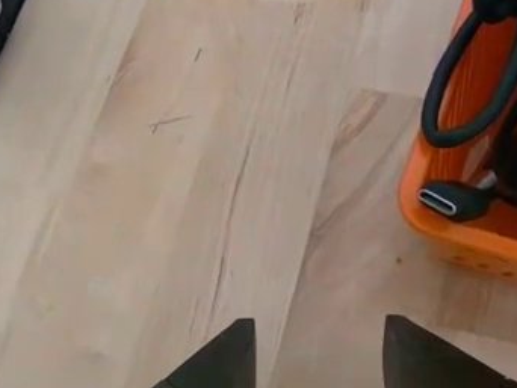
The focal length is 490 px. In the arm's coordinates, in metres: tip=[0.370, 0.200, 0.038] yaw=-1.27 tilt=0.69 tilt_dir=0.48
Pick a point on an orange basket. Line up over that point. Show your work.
Orange basket: at (508, 258)
Going straight down, the gripper lands at: (333, 360)
Error right in the image ≈ 0.040 m
Error up in the image ≈ 0.015 m
Image right, in the arm's axes = (cos(yaw), sin(yaw)) = (cos(-1.27), sin(-1.27)) = (0.296, -0.955)
Image up, in the arm's axes = (-sin(yaw), cos(yaw)) = (0.955, 0.296)
Move = error right × image right + error up × image up = 0.040 × (0.296, -0.955) + 0.015 × (0.955, 0.296) = (0.026, -0.034) m
New position = tip + move = (0.370, 0.200) + (0.026, -0.034) = (0.396, 0.166) m
Length of the move = √(0.026² + (-0.034)²) = 0.043 m
Lined up to begin with (within 0.02 m)? 0.043 ≥ 0.02, so no
